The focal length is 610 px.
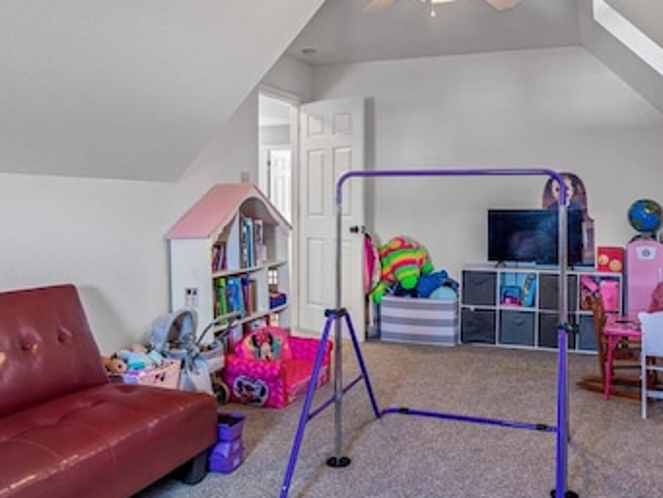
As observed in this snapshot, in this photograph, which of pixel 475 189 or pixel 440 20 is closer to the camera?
pixel 440 20

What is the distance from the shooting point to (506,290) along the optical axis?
5271 millimetres

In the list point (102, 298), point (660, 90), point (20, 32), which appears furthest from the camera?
point (660, 90)

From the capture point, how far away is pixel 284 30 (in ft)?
11.2

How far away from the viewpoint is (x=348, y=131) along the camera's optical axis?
5529 mm

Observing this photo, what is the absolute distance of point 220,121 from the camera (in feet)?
12.2

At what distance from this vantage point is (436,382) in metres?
4.27

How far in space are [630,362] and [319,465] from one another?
259cm

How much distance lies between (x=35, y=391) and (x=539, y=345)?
12.8 feet

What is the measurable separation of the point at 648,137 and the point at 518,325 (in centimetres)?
194

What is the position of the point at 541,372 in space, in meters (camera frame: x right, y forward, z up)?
(1.55, 4.45, -0.91)

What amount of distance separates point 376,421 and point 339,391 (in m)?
0.66

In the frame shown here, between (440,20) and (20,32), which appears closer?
(20,32)

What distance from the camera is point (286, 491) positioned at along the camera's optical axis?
2.45 m

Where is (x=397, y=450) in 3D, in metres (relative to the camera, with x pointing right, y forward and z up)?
(0.34, 3.13, -1.03)

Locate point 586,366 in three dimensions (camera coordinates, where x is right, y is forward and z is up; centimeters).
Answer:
(197, 464, -90)

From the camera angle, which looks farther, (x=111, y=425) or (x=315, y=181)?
(x=315, y=181)

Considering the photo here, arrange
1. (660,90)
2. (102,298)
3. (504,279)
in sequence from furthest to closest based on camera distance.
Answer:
(504,279) > (660,90) > (102,298)

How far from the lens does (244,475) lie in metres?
2.86

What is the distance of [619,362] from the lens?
14.0 ft

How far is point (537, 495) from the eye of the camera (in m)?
2.63

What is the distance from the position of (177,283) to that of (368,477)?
71.0 inches

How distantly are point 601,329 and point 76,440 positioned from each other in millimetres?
3086
